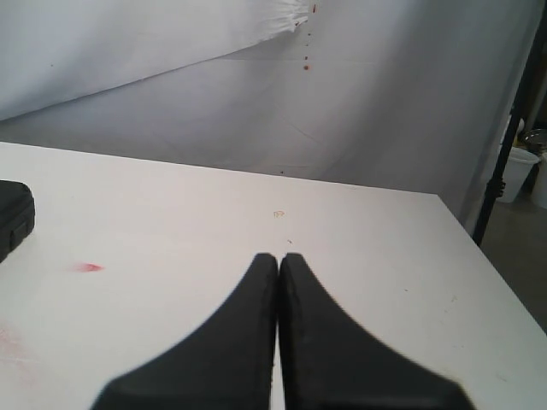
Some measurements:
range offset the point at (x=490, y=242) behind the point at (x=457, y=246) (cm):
151
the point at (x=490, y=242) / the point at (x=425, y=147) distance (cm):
136
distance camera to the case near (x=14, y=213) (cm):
44
